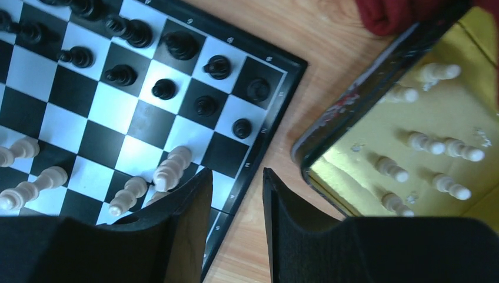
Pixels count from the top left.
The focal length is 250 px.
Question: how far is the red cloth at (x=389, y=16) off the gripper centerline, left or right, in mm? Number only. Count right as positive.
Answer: 102

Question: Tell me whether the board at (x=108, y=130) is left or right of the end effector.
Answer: left

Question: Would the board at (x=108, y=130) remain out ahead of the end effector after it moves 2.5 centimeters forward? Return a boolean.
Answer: true

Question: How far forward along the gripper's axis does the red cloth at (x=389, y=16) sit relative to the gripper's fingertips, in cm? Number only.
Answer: 9.3

